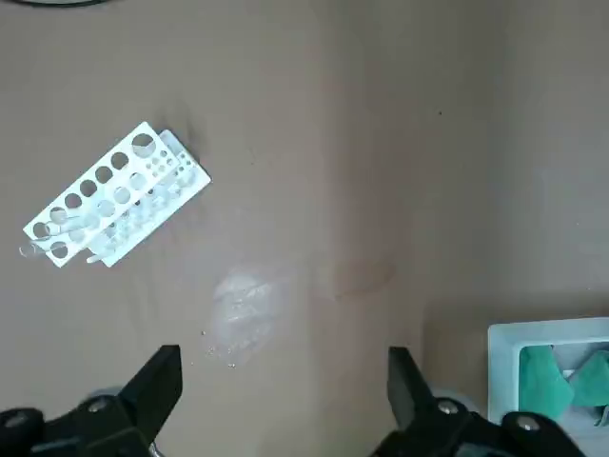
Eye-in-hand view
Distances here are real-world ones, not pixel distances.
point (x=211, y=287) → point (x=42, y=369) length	32.9 centimeters
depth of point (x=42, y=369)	62.3 centimeters
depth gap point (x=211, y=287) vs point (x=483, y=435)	51.0 centimeters
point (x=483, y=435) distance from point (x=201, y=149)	54.8 centimeters
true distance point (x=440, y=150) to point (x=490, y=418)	47.3 centimeters
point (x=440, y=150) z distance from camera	57.4 centimeters
